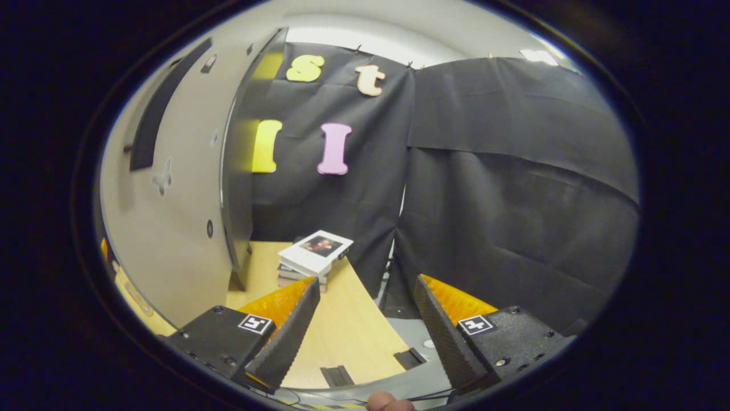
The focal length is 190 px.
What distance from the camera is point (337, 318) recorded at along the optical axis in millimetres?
432

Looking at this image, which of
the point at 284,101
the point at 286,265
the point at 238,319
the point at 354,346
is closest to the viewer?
the point at 238,319

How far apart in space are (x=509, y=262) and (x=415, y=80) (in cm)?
130.4

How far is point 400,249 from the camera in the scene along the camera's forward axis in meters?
1.088

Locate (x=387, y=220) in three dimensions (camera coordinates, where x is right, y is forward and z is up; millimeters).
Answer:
(124, 1064, -71)

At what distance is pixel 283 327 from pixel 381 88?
1.215 metres

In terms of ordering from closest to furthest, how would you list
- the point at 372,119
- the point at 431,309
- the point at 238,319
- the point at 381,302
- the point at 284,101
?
the point at 238,319 < the point at 431,309 < the point at 284,101 < the point at 372,119 < the point at 381,302

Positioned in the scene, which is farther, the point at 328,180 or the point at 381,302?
the point at 381,302

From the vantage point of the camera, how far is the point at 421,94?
878 mm

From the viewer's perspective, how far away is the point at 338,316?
17.33 inches

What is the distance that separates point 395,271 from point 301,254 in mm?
809

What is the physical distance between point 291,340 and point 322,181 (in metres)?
0.836

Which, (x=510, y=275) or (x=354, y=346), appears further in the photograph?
(x=510, y=275)

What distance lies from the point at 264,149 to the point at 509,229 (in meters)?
1.116

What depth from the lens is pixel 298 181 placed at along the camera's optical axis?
2.608 ft

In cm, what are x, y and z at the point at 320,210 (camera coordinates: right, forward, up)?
(-22.6, 89.4, -0.6)

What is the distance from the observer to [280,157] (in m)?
0.751

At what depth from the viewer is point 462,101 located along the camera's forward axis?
0.678 m

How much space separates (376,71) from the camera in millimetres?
833

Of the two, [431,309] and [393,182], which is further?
[393,182]

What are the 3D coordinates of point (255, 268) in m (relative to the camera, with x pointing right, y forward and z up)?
(-0.407, 0.557, -0.243)

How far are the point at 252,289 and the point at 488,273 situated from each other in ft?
3.075

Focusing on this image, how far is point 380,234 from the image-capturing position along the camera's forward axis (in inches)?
41.43
